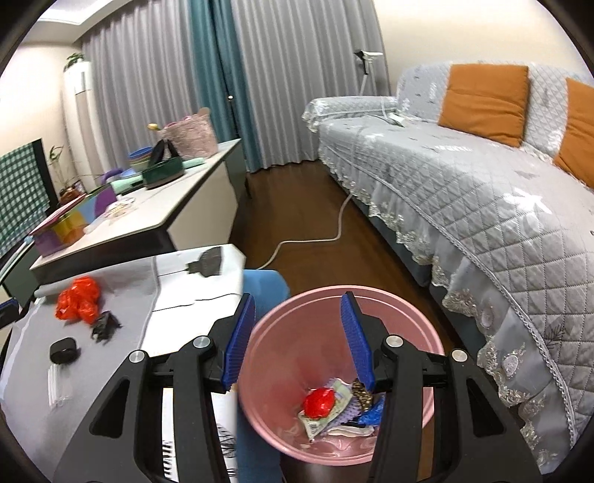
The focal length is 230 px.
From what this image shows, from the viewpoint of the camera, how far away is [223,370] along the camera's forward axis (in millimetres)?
67

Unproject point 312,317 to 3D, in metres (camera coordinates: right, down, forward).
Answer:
(0.024, 0.114, 0.343)

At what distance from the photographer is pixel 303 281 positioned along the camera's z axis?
2.494ft

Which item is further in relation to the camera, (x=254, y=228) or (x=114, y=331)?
(x=254, y=228)

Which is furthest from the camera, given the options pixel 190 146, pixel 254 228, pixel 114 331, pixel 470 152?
pixel 254 228

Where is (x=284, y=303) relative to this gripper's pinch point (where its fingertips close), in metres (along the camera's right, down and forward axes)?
(-0.018, 0.049, 0.193)

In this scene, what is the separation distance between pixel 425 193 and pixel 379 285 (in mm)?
340

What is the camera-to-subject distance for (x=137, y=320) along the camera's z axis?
26.9 centimetres

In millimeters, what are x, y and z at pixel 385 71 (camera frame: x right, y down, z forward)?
(850, -1661, 1606)

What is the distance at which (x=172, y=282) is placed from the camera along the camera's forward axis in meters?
0.32

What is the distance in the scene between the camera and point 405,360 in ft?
0.21

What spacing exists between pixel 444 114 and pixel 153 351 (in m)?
1.33

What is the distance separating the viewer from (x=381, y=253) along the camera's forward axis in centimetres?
81.2

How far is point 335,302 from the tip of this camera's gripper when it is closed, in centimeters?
22.4

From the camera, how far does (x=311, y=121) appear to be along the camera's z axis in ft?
4.76

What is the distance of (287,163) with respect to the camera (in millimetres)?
2132

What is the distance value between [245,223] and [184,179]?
62.9cm

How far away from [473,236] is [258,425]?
0.43 meters

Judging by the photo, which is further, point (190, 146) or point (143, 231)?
point (190, 146)

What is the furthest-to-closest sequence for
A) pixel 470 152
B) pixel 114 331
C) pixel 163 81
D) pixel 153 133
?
pixel 153 133
pixel 163 81
pixel 470 152
pixel 114 331

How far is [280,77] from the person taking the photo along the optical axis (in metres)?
1.65

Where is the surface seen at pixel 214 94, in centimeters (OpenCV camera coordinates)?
(-73.5, -133.2, 162.3)

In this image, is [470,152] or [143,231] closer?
[143,231]

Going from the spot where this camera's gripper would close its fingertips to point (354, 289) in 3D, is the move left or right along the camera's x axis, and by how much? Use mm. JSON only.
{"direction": "right", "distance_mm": 84}

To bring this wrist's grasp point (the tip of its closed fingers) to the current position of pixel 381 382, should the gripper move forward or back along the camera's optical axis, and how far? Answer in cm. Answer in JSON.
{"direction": "back", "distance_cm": 6.8}

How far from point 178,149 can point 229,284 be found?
0.72m

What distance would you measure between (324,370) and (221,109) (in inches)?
82.03
